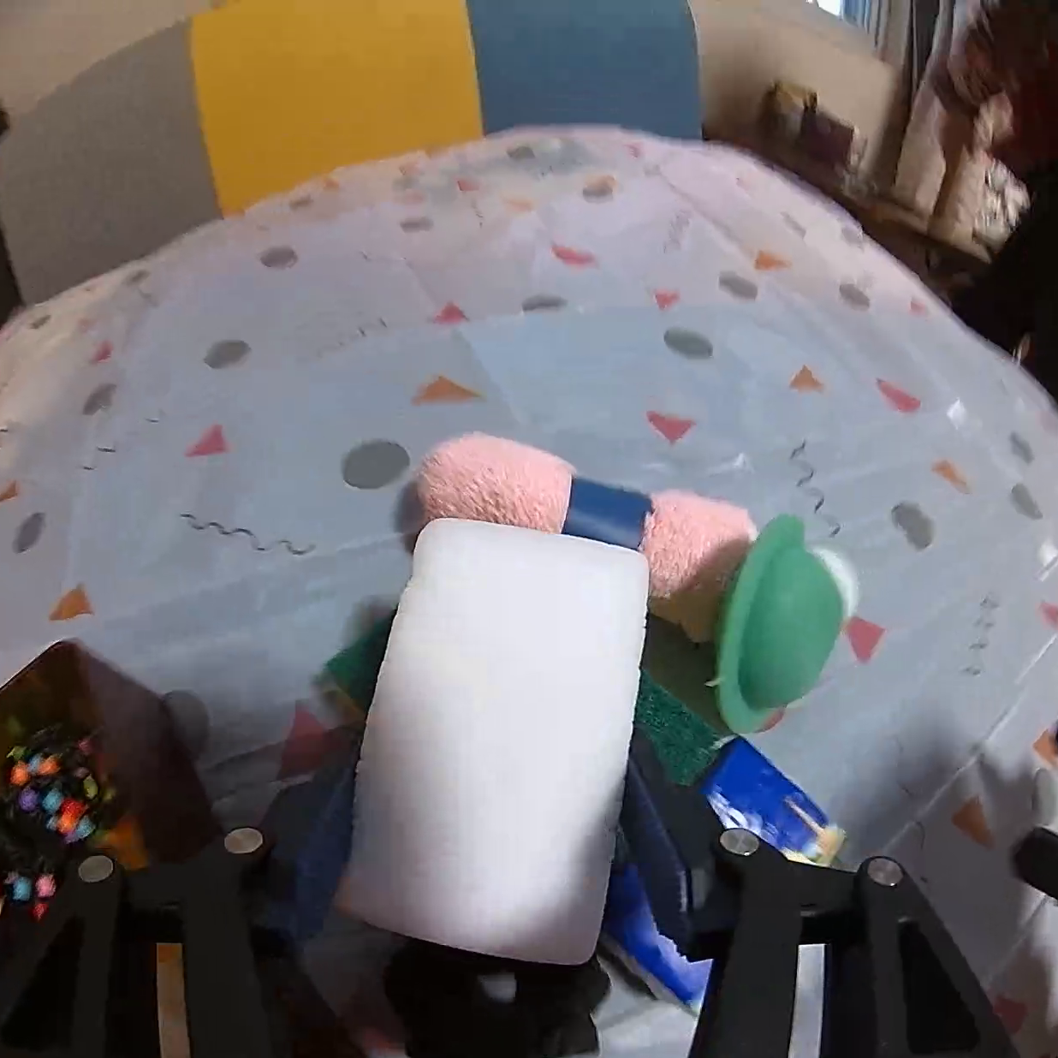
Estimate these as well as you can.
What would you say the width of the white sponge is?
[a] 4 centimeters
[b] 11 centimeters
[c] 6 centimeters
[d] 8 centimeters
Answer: c
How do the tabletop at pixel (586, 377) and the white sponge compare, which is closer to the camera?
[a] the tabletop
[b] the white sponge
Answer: b
